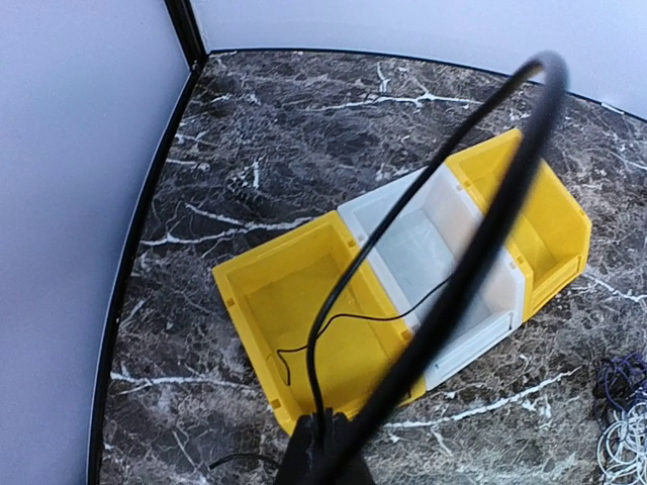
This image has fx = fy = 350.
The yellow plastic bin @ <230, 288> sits 11 inches from the camera.
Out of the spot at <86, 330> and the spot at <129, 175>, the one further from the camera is the spot at <129, 175>.
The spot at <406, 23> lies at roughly 18 inches from the camera.
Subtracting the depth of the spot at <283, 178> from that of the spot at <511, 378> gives -4 inches.
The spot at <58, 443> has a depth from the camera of 10 inches.
